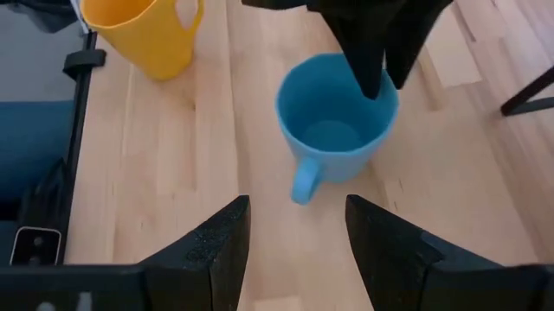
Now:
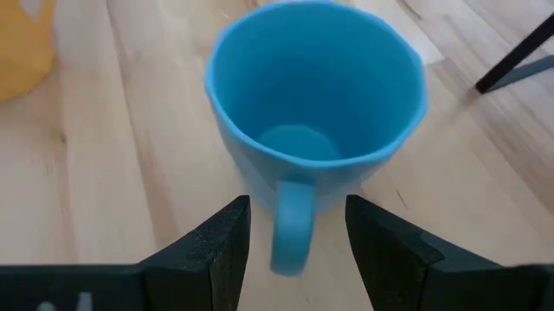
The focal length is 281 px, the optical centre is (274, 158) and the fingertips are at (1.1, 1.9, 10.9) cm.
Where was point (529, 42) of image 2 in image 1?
[538, 83]
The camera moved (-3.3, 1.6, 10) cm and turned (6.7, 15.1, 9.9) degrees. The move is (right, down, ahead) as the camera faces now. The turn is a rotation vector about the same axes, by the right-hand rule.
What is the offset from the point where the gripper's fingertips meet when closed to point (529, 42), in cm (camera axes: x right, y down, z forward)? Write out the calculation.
Match in image 1: (538, 83)
Lens distortion: small
With the camera's turn undone = (538, 83) rotated by (-6.7, -15.1, -9.9) degrees = (409, 97)
Disparity in x = 409 - 529 = -120 px
Pixels from centre = 409 - 274 = 135 px
Depth = (focal length × move right - pixels from centre × move ahead) / disparity = (281 × (-3.3) - 135 × 10) / (-120) = (-927.3 - 1350) / (-120) = -2277.3 / (-120) = 19.0 cm
Right of the camera ≈ 17.4 cm
Down from the camera ≈ -7.9 cm
From the fingertips = (right, down, depth) - fingertips = (17.4, -7.9, 19.0) - (1.1, 1.9, 10.9) = (16.3, -9.8, 8.1) cm
Between the fingers? no
